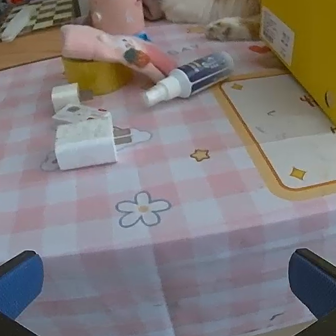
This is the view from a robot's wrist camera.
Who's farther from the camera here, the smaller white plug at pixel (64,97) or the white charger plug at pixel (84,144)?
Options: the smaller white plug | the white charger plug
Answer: the smaller white plug
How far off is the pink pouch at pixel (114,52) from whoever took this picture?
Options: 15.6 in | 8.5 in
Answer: 15.6 in
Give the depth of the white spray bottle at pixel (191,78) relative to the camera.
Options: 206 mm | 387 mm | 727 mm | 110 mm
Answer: 387 mm
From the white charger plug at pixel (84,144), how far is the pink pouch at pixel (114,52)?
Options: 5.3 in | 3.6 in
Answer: 5.3 in
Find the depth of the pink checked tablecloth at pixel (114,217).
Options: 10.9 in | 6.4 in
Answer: 10.9 in
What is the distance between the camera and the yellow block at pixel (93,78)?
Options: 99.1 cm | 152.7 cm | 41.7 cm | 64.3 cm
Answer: 41.7 cm
